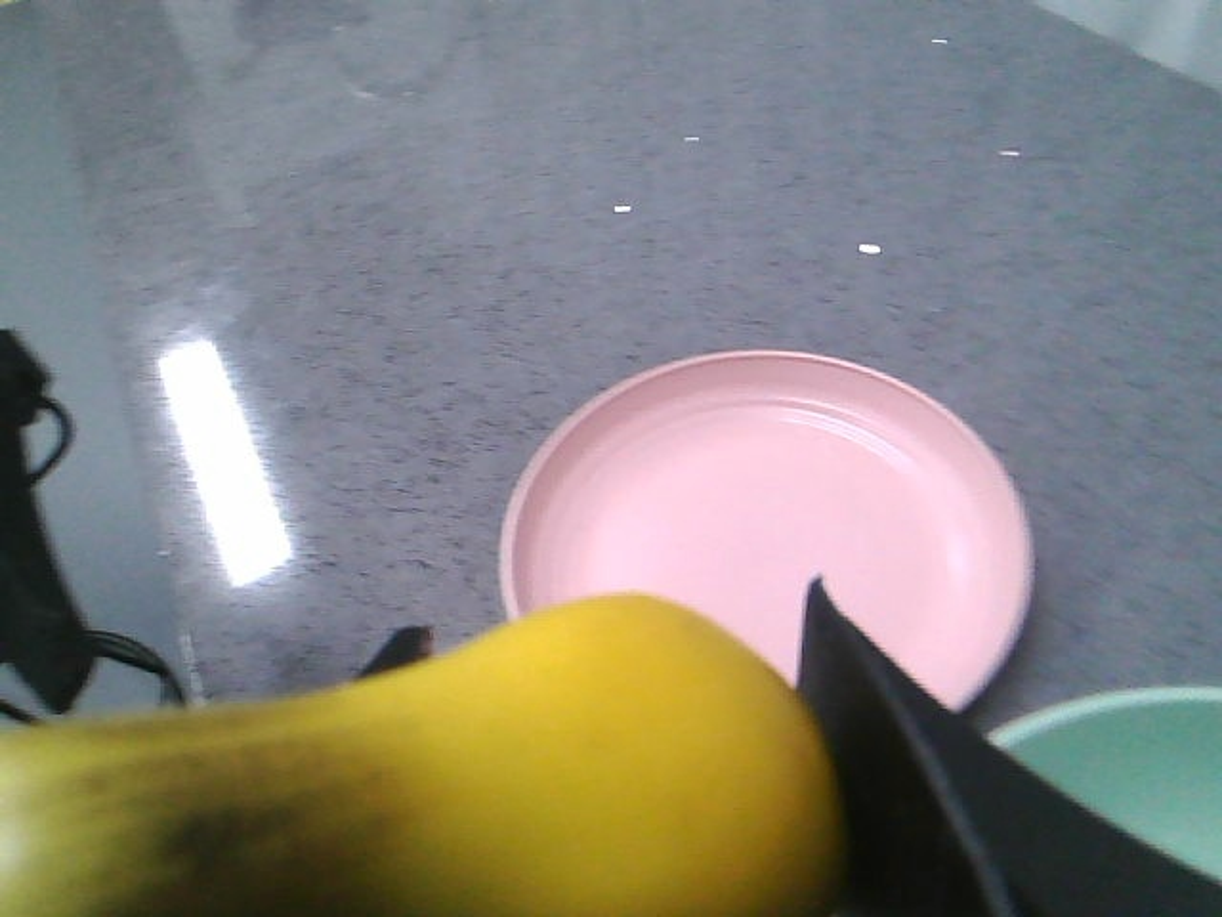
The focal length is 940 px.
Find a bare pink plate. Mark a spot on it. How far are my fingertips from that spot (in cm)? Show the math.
Where the fingertips would meet: at (629, 694), depth: about 11.7 cm
Bare pink plate: at (718, 478), depth: about 40.2 cm
Forward = object depth - fingertip depth = 40.2 - 11.7 = 28.5 cm
Right of the fingertips: about 4.6 cm
Down from the fingertips: about -1.4 cm
Straight-line distance = sqrt(forward^2 + right^2 + down^2) = sqrt(28.5^2 + 4.6^2 + (-1.4)^2) = 28.9 cm
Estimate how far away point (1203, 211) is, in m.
0.484
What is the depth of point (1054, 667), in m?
0.333
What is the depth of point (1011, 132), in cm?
54.4
